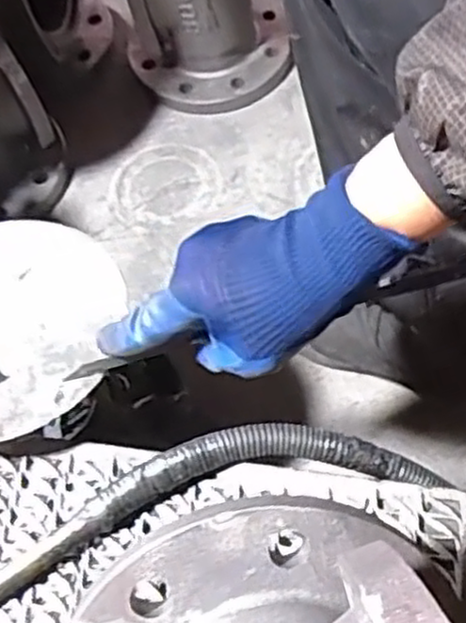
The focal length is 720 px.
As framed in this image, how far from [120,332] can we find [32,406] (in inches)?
3.09

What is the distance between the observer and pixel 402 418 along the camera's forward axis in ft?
2.177

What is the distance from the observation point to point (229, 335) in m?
0.390

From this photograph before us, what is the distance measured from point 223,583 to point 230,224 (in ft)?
0.665

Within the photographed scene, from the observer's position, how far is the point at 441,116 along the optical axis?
311 mm

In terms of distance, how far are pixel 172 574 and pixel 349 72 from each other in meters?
0.300

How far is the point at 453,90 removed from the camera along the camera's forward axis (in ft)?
1.027

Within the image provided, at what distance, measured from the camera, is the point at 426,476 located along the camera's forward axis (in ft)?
1.480

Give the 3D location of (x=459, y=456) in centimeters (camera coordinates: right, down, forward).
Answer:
(21.0, 13.3, 63.7)

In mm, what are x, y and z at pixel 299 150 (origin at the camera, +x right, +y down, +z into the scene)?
(83, -180, 886)

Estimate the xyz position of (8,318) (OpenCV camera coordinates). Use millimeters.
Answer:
(-140, 9, 502)

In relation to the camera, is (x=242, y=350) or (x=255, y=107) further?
(x=255, y=107)

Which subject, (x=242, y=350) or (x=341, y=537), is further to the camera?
(x=242, y=350)

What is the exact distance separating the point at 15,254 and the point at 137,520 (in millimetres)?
202

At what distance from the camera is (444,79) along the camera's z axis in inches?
12.56

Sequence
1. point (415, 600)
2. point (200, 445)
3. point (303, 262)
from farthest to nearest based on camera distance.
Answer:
point (200, 445), point (303, 262), point (415, 600)

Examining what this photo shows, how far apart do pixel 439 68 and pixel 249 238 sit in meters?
0.125

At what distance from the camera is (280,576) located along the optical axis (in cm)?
29.7

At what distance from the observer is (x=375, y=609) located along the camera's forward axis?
0.675 ft

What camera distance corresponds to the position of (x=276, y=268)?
0.378m

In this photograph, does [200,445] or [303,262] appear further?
[200,445]

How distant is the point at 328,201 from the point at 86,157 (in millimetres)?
581

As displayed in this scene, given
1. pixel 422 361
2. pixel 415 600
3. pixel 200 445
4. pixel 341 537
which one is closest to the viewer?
pixel 415 600
